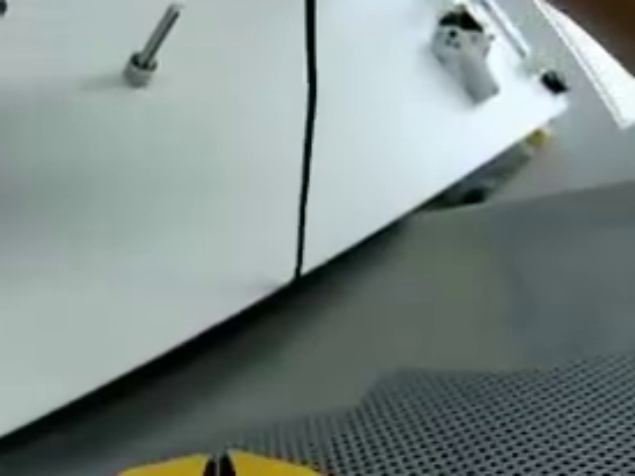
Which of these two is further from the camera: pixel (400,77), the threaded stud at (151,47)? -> Pixel (400,77).
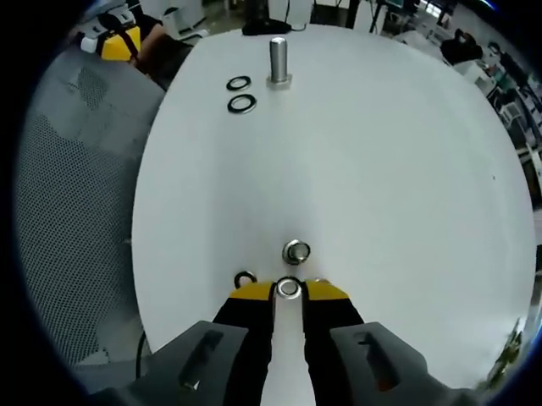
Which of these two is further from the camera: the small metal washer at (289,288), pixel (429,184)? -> Pixel (429,184).
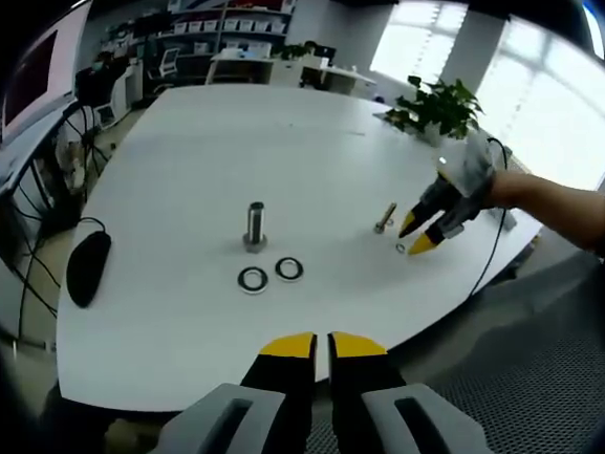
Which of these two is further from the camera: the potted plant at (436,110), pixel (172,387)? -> The potted plant at (436,110).
